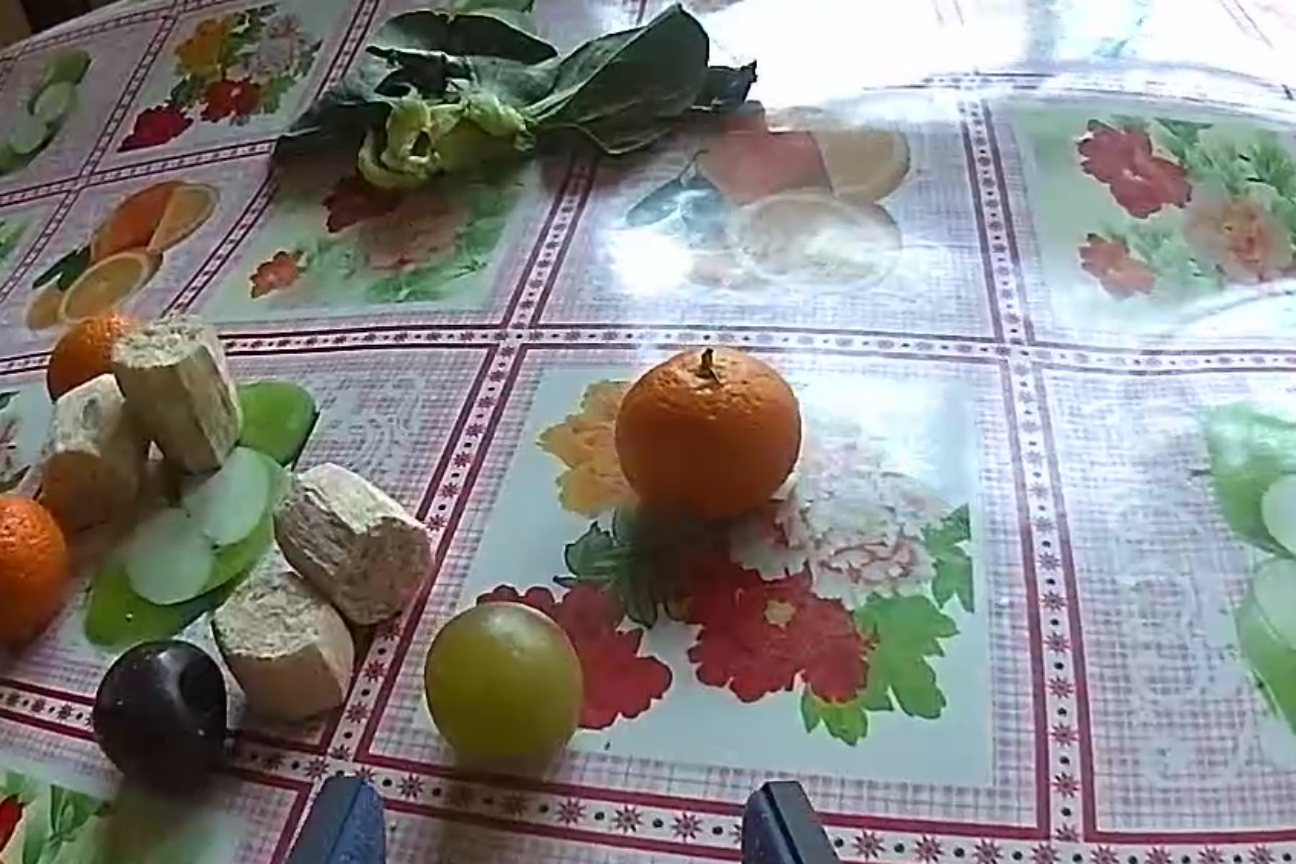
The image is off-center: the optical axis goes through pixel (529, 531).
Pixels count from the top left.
quick one: x, y, z of the dark plum from the camera in centimetres? axes x right, y down, z forward. [-7.1, 2.7, 15.6]
